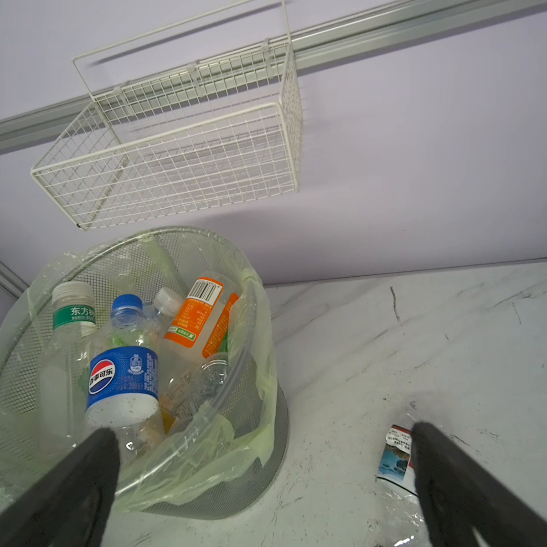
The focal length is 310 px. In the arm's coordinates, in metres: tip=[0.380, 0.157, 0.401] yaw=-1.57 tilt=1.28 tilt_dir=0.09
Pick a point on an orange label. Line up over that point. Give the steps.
Orange label: pixel (202, 313)
Where the gripper would land: below the picture
Offset right in the picture ≈ -0.105 m
Offset up in the picture ≈ 0.169 m
Picture right, in the arm's axes = (cos(yaw), sin(yaw)) = (cos(-1.57), sin(-1.57)) = (0.001, -1.000)
Picture up, in the arm's axes = (-sin(yaw), cos(yaw)) = (1.000, 0.001)
Move = offset right × picture right + offset up × picture up = -0.105 × (0.001, -1.000) + 0.169 × (1.000, 0.001) = (0.169, 0.105) m
Target = tip + move = (0.380, 0.157) + (0.169, 0.105) = (0.549, 0.262) m
Distance to move = √(0.169² + 0.105²) = 0.199 m
Lined up before the move (within 0.02 m)? 0.199 ≥ 0.02, so no
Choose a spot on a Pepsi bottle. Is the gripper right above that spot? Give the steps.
Pepsi bottle: pixel (120, 374)
Where the gripper would land: below the picture
Offset right in the picture ≈ -0.147 m
Offset up in the picture ≈ 0.089 m
Picture right, in the arm's axes = (cos(yaw), sin(yaw)) = (cos(-1.57), sin(-1.57)) = (0.001, -1.000)
Picture up, in the arm's axes = (-sin(yaw), cos(yaw)) = (1.000, 0.001)
Move = offset right × picture right + offset up × picture up = -0.147 × (0.001, -1.000) + 0.089 × (1.000, 0.001) = (0.089, 0.147) m
Target = tip + move = (0.380, 0.157) + (0.089, 0.147) = (0.469, 0.304) m
Distance to move = √(0.089² + 0.147²) = 0.172 m
Lined up (within 0.02 m)? 0.172 ≥ 0.02, so no
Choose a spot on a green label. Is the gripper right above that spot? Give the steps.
Green label: pixel (72, 313)
Where the gripper would land: below the picture
Offset right in the picture ≈ -0.235 m
Offset up in the picture ≈ 0.165 m
Picture right, in the arm's axes = (cos(yaw), sin(yaw)) = (cos(-1.57), sin(-1.57)) = (0.001, -1.000)
Picture up, in the arm's axes = (-sin(yaw), cos(yaw)) = (1.000, 0.001)
Move = offset right × picture right + offset up × picture up = -0.235 × (0.001, -1.000) + 0.165 × (1.000, 0.001) = (0.165, 0.235) m
Target = tip + move = (0.380, 0.157) + (0.165, 0.235) = (0.545, 0.392) m
Distance to move = √(0.165² + 0.235²) = 0.287 m
Lined up (within 0.02 m)? 0.287 ≥ 0.02, so no
